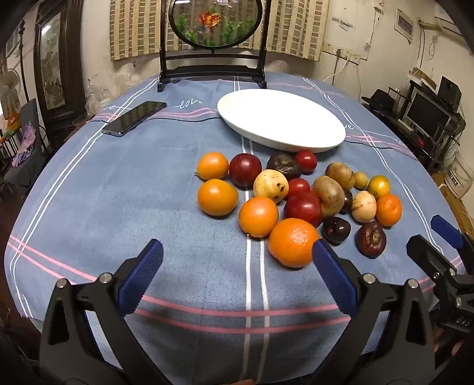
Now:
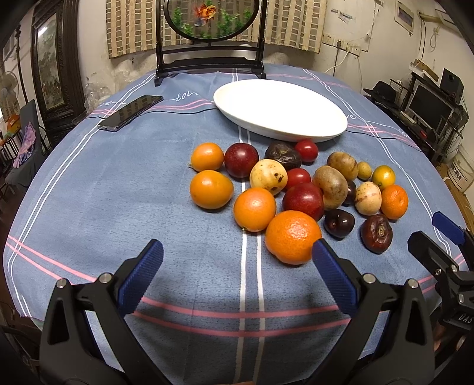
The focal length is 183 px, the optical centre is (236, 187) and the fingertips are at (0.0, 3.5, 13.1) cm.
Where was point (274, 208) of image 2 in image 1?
[277, 215]
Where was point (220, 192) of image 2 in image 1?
[226, 200]
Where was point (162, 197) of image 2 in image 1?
[169, 203]
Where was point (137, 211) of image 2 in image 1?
[145, 217]
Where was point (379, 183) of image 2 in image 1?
[375, 192]
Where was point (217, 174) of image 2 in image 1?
[223, 183]
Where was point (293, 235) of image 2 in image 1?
[295, 240]
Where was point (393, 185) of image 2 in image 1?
[388, 194]
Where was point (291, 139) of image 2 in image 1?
[292, 150]
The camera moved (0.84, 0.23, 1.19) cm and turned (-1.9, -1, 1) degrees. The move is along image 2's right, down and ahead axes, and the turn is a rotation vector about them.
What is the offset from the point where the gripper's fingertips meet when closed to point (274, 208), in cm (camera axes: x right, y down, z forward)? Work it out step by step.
Match in image 1: (277, 215)
Lens distortion: small
With the camera's turn undone = (277, 215) rotated by (1.9, 1, -1) degrees = (281, 208)
Disparity in x = 281 - 274 = 7 px, too small to triangulate
Depth ≈ 15.2 cm
Right of the camera = (x - centre x) × depth / focal length = (274 - 236) × 15.2 / 183 = 3.2 cm
Down from the camera = (y - centre y) × depth / focal length = (208 - 187) × 15.2 / 183 = 1.7 cm
Offset = (right, down, depth) - fingertips = (3.2, 1.7, 15.2) - (0.0, 3.5, 13.1) = (3.2, -1.8, 2.1) cm
Between the fingers? no
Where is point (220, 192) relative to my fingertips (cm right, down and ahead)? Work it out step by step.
Match in image 1: (226, 200)
Lens distortion: small
With the camera's turn undone = (226, 200) rotated by (1.9, 1, -1) degrees = (229, 194)
Disparity in x = 229 - 220 = 9 px, too small to triangulate
Depth ≈ 16.2 cm
Right of the camera = (x - centre x) × depth / focal length = (220 - 236) × 16.2 / 183 = -1.4 cm
Down from the camera = (y - centre y) × depth / focal length = (192 - 187) × 16.2 / 183 = 0.4 cm
Offset = (right, down, depth) - fingertips = (-1.4, 0.4, 16.2) - (0.0, 3.5, 13.1) = (-1.4, -3.1, 3.1) cm
Between the fingers? no
